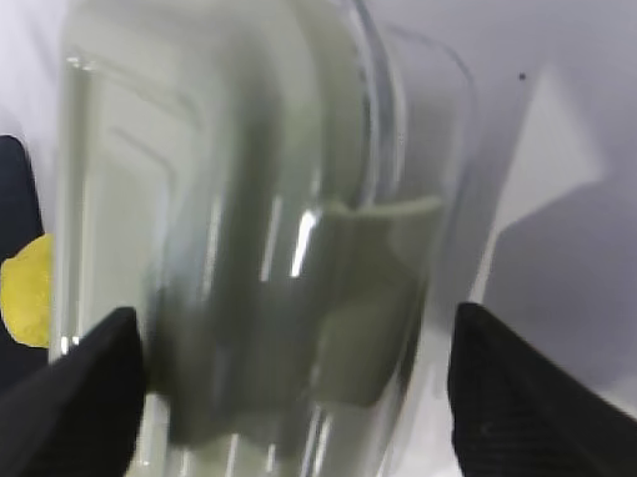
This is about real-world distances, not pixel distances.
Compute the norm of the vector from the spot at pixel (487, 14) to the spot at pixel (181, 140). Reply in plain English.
6 centimetres or so.
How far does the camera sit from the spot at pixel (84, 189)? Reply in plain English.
Around 12 centimetres.
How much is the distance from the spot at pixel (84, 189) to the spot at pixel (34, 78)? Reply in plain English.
Roughly 23 centimetres.
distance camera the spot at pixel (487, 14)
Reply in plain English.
Somewhere near 12 centimetres.
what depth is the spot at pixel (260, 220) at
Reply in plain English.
The depth is 8 centimetres.
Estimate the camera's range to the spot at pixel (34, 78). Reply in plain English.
Roughly 32 centimetres.
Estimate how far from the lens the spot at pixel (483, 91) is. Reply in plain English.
That's 12 centimetres.
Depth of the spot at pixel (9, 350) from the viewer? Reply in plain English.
Its depth is about 33 centimetres.
